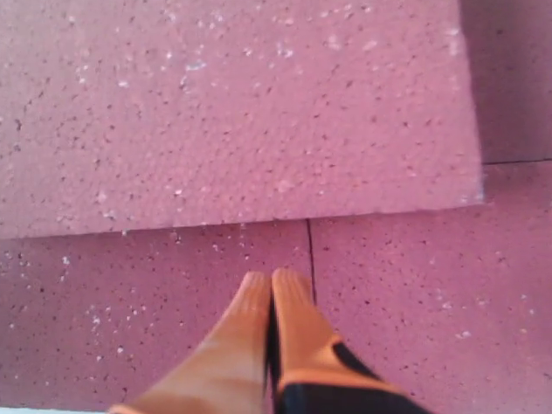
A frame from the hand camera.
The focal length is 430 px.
Input: between the point at column 306, row 63 and the point at column 545, row 329 which is further from camera
Answer in a sentence.
Output: Between the point at column 306, row 63 and the point at column 545, row 329, the greater distance from the camera belongs to the point at column 545, row 329.
Input: between the point at column 434, row 282 and the point at column 203, row 115 which is further from camera
Answer in a sentence.
Output: Between the point at column 434, row 282 and the point at column 203, row 115, the greater distance from the camera belongs to the point at column 434, row 282.
Input: between the point at column 276, row 130 and the point at column 168, row 354 which is further from camera
Answer in a sentence.
Output: Between the point at column 276, row 130 and the point at column 168, row 354, the greater distance from the camera belongs to the point at column 168, row 354.
